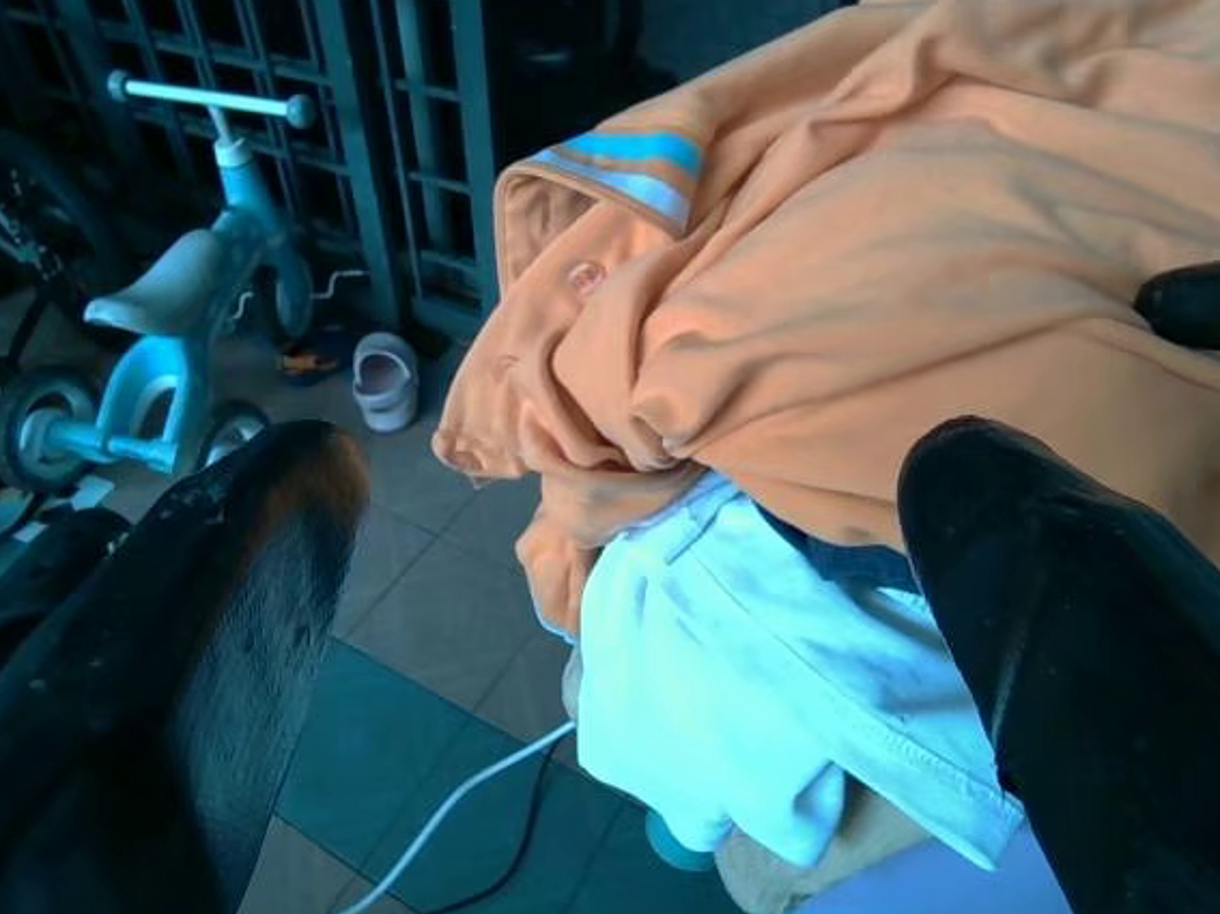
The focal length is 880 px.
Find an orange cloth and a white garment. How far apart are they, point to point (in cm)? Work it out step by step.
Orange cloth: pixel (943, 183), depth ≈ 23.5 cm
White garment: pixel (745, 680), depth ≈ 28.6 cm
Gap across the image ≈ 15.5 cm
Depth gap = 28.6 − 23.5 = 5.1 cm
Straight-line distance = √(gap across the image² + depth gap²) = √(15.5² + 5.1²) = 16.3 cm
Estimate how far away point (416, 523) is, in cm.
108.3
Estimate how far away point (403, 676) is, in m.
0.95
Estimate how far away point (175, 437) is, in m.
1.05
